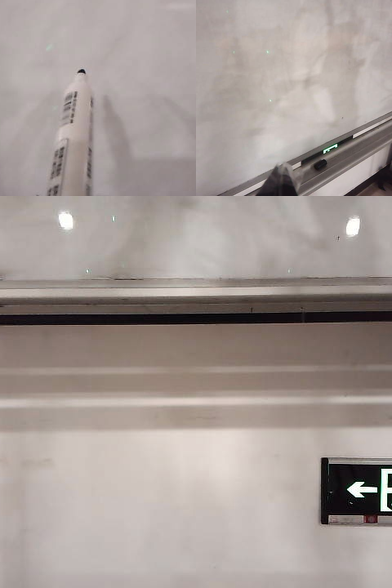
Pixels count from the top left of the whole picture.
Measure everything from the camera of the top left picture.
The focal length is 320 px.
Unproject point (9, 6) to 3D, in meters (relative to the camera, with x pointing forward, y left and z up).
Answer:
(0.236, 0.065, 0.068)

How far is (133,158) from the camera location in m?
0.242

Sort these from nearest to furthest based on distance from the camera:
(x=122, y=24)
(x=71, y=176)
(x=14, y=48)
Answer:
(x=71, y=176)
(x=122, y=24)
(x=14, y=48)

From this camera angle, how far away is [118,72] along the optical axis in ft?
0.750

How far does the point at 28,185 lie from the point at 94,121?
0.082 m

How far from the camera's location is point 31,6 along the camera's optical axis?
0.761 ft

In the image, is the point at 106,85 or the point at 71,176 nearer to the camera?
the point at 71,176

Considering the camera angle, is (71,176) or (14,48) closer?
(71,176)

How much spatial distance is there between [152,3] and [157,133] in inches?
3.53

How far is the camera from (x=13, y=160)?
0.268 m

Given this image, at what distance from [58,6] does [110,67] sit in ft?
0.187

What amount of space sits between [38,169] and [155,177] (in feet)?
0.303

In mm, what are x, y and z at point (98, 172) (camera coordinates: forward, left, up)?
(252, 0, -57)

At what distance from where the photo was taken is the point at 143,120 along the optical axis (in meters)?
0.233

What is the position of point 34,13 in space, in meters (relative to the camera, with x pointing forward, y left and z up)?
(0.233, 0.046, 0.062)

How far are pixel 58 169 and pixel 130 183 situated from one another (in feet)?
0.492

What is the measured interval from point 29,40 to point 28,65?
1.8 centimetres

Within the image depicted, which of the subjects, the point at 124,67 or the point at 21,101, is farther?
the point at 21,101

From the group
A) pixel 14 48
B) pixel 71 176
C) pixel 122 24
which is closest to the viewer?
pixel 71 176

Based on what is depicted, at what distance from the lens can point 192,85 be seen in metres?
0.219

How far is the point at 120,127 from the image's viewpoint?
0.782 feet

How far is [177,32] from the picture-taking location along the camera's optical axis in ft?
0.697

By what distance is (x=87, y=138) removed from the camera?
4.95 inches
